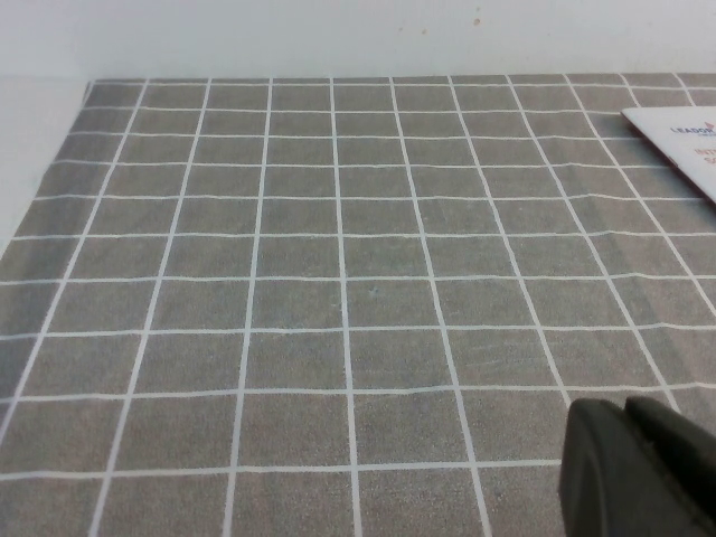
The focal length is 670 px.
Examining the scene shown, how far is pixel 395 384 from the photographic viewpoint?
0.327 meters

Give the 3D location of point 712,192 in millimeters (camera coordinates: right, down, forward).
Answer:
(237, -56, 452)

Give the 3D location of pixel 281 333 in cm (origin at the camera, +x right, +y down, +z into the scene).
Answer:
(-3.8, 3.0, 35.2)

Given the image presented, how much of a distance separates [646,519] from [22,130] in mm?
536

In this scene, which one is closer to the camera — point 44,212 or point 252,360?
point 252,360

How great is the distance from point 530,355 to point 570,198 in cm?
15.3

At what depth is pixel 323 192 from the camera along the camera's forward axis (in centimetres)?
45.4

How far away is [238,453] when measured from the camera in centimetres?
29.6

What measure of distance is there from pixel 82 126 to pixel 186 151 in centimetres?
9.0

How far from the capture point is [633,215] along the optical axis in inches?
17.25

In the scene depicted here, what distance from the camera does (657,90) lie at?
57.8 cm

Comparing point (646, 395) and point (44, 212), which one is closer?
point (646, 395)

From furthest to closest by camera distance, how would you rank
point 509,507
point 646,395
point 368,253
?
point 368,253 → point 646,395 → point 509,507

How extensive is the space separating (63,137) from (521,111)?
0.354 m

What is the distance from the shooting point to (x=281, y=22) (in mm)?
559

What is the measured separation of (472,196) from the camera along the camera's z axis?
0.453 m

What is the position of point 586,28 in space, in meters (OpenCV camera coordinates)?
(0.196, -0.210, 0.574)

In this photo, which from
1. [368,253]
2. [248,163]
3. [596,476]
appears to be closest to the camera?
[596,476]

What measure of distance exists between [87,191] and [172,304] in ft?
0.439

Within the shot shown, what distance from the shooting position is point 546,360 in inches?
13.36

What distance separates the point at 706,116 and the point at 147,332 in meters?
0.453

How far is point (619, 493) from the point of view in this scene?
0.081m
